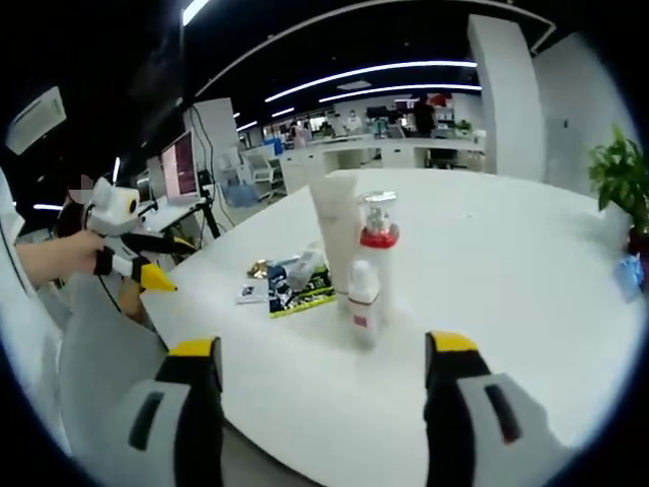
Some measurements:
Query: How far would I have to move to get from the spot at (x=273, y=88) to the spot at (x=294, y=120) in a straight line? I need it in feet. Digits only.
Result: 3.6
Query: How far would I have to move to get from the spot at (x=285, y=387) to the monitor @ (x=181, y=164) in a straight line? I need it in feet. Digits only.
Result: 2.5
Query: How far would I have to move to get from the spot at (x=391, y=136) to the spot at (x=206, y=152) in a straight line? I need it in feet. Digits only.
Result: 12.4
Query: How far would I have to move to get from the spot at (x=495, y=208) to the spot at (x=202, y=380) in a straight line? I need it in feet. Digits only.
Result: 2.3
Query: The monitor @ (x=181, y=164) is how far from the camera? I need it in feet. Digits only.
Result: 2.0
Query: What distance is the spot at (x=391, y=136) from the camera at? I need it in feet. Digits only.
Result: 10.4
